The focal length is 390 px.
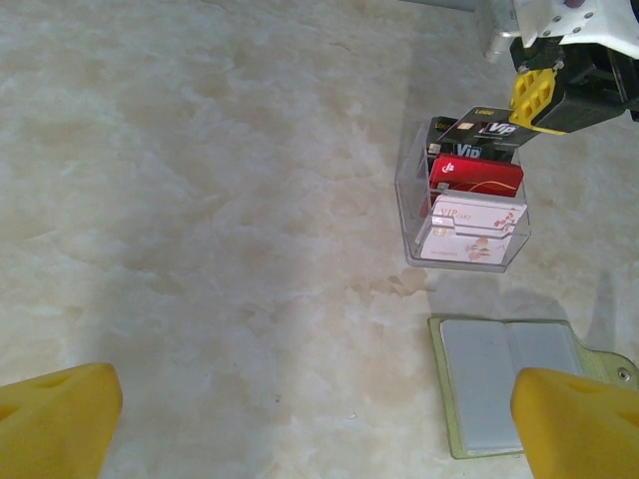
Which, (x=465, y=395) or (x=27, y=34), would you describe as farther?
(x=27, y=34)

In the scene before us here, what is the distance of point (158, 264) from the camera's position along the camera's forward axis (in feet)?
1.00

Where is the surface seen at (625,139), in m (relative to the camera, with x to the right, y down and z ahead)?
(0.436, -0.145, 0.542)

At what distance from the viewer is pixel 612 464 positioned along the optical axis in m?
0.07

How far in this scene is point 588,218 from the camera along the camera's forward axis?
1.474 ft

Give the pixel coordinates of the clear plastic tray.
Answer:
(408, 190)

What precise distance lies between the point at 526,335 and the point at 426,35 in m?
0.42

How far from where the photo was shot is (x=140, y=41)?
0.41 meters

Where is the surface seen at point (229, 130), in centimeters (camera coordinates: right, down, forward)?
(-8.1, -10.9, 38.1)

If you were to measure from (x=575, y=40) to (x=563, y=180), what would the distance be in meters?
0.31

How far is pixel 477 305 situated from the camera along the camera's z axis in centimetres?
35.9

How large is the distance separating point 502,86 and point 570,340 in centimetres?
34.8

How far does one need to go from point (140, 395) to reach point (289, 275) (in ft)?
0.46

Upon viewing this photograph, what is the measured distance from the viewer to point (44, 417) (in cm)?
7.1

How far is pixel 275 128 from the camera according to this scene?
0.40 m

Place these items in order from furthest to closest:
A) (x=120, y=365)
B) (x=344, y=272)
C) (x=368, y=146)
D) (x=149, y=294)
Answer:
1. (x=368, y=146)
2. (x=344, y=272)
3. (x=149, y=294)
4. (x=120, y=365)

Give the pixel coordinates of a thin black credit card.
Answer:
(479, 125)

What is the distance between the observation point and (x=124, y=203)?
0.32 m

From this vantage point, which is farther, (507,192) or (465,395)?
(507,192)
